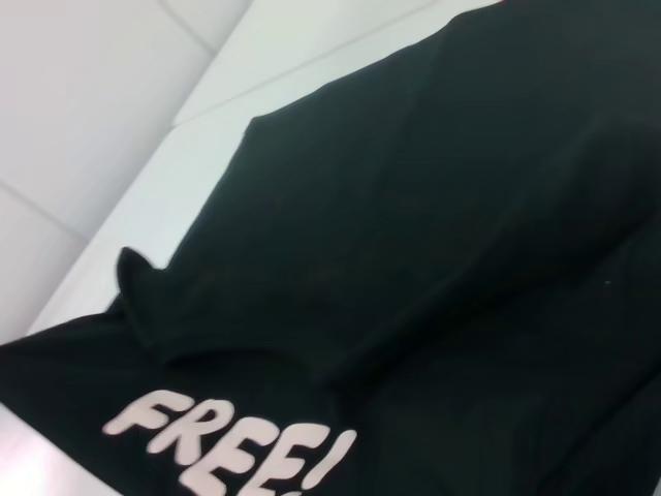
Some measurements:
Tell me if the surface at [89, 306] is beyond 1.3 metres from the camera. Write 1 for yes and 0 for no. 0
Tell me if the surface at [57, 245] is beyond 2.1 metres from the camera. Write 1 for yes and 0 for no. 0
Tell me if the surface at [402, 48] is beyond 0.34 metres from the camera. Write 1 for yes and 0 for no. 1
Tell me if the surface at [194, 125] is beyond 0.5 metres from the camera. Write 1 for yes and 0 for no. 1
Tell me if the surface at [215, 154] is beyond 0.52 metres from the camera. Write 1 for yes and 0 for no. 1
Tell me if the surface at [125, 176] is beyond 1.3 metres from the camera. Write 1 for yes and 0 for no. 0
